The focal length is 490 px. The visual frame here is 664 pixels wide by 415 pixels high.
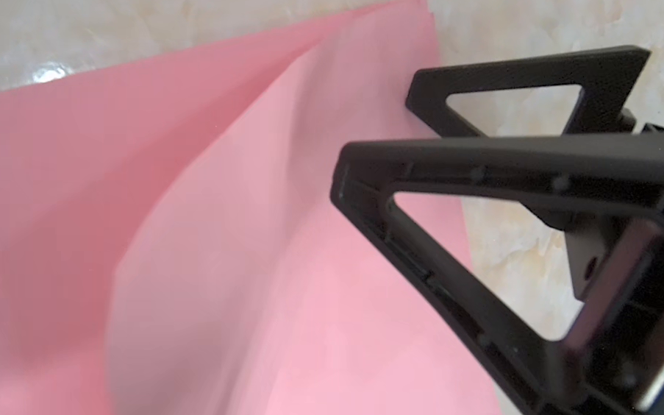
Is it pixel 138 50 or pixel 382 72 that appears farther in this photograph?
pixel 382 72

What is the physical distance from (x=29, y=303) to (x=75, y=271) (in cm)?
1.4

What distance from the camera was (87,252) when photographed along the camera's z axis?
13.4 centimetres

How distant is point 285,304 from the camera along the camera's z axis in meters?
0.17

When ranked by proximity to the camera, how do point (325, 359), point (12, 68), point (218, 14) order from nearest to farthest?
point (12, 68) → point (218, 14) → point (325, 359)

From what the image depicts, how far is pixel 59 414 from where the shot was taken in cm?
13.2

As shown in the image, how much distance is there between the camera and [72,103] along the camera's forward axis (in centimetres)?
12.9

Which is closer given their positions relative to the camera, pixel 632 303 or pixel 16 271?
pixel 632 303

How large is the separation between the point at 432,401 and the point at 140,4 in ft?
0.63

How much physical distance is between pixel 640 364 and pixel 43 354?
0.14 m

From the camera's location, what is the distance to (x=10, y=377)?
12.4cm

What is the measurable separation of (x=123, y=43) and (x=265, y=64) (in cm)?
4.7

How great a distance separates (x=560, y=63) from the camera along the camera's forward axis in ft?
0.58

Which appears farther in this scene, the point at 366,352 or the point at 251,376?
the point at 366,352

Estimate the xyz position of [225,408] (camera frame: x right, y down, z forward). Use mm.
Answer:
(-36, 63, 162)

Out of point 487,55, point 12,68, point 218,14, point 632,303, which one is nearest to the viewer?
point 632,303

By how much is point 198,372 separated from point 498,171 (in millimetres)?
109

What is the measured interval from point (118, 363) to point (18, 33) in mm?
90

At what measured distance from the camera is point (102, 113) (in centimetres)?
13.4

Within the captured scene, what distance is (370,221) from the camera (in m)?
0.11

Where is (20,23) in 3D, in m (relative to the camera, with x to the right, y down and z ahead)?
(-0.081, -0.045, 0.121)

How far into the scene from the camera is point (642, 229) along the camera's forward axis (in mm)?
90

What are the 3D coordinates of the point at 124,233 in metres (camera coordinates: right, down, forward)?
(-0.061, 0.007, 0.140)
